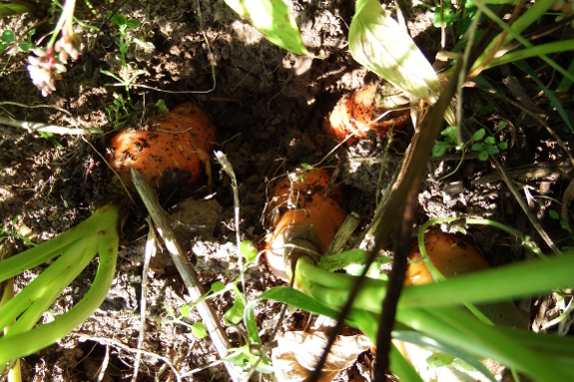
Query: Could you tell me how far apart the point at 464,322 and the thin twig at 394,285 really are, in cm?
Result: 4.3 cm
Query: How far back from the lens is the thin twig at 394,285, in cm?
Result: 21.0 cm
Query: What's the front-to-back distance from the point at 464,322 to the point at 396,49, relative to the camera, in cm?
Result: 6.7 cm
Query: What distance separates the point at 433,87 from the camera, in cm?
Result: 30.5 cm
Query: What's the z-distance of the point at 284,294 from the camera, in cm?
Result: 28.7 cm
Query: Quick check: how far is the point at 284,294 from the point at 396,49, in cm?
Result: 13.4 cm
